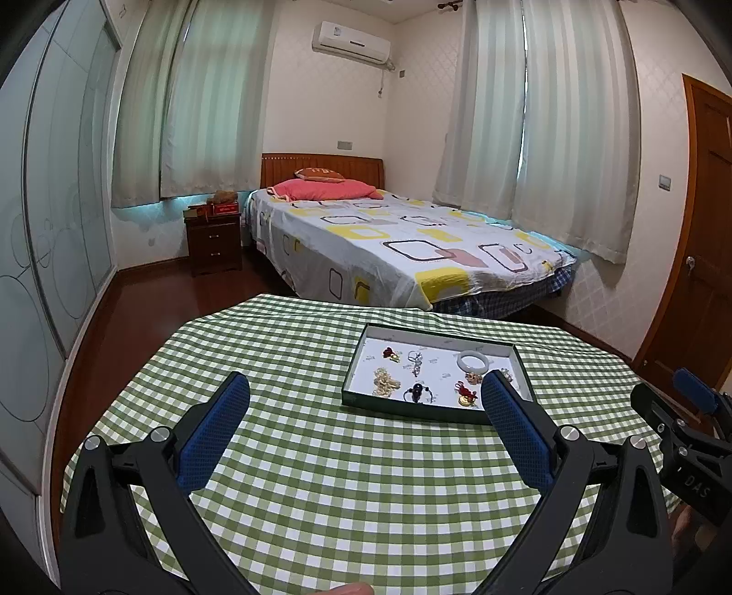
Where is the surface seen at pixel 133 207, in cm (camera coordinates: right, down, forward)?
(-196.6, -74.2, 167.9)

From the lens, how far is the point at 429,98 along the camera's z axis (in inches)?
85.88

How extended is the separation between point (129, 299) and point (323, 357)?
1950 millimetres

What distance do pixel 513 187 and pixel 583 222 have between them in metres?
0.600

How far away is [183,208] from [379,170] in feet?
6.768

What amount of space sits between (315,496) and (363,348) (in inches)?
12.75

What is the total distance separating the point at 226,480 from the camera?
0.883 feet

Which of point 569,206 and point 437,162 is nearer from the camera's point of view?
point 569,206

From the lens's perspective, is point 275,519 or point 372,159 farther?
point 372,159

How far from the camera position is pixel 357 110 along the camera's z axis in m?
2.520

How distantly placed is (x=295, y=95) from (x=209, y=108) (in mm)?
832

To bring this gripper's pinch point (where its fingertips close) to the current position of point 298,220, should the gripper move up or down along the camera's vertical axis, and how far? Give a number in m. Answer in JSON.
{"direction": "up", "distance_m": 0.418}

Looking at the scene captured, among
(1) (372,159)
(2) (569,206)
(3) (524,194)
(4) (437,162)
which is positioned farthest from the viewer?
(1) (372,159)

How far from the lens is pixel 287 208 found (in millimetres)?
1671

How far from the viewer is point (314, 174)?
7.238 feet

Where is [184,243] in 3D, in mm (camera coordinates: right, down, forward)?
(-1620, -461, 2098)

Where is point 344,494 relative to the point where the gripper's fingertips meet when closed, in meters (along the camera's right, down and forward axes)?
(-0.027, 0.208, 0.152)

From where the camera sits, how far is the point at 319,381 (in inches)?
18.41

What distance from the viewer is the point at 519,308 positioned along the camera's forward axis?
1214mm

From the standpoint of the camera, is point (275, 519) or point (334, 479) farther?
point (334, 479)

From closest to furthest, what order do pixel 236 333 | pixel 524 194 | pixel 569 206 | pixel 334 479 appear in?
pixel 334 479 → pixel 236 333 → pixel 569 206 → pixel 524 194

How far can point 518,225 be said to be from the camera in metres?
1.771

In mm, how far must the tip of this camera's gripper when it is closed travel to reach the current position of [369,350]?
434

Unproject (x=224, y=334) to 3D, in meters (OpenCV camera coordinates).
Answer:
(-0.307, 0.086, 0.554)

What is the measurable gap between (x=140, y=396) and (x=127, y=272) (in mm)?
2310

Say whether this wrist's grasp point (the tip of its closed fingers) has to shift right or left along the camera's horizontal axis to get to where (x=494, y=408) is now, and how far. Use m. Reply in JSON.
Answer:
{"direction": "right", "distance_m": 0.050}

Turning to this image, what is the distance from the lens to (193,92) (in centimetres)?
150.4
